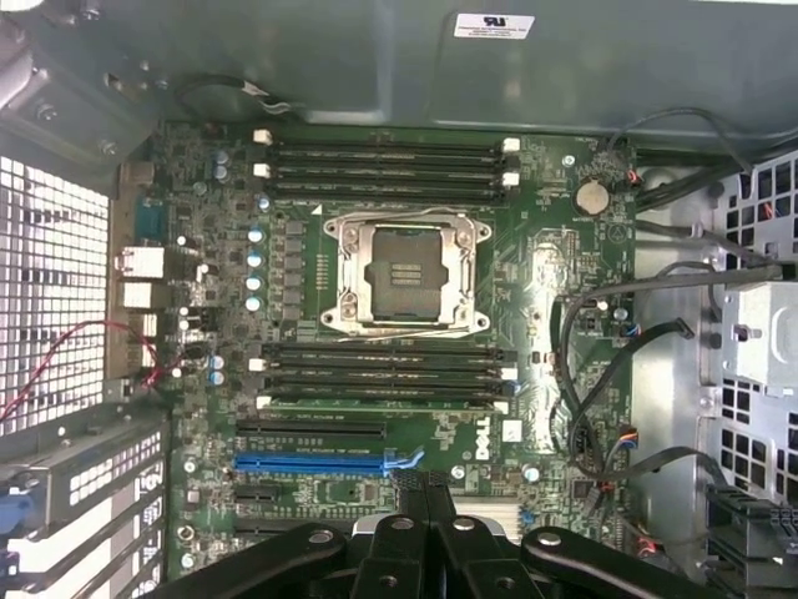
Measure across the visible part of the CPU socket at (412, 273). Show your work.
Real span ≈ 8.4 cm
Edge pixels: (339, 272), (476, 274)
Span in the image = √((476 - 339)² + (274 - 272)²) = 137 px
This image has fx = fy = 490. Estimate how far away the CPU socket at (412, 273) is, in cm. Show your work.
Distance from the camera = focal length × real span / span in the image = 490 × 8.4 / 137 = 30.0 cm
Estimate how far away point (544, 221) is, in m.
0.307
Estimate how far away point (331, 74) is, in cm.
24.6
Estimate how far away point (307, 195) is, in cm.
30.4
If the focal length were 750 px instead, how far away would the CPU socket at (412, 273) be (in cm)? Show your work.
Distance from the camera = focal length × real span / span in the image = 750 × 8.4 / 137 = 46.0 cm
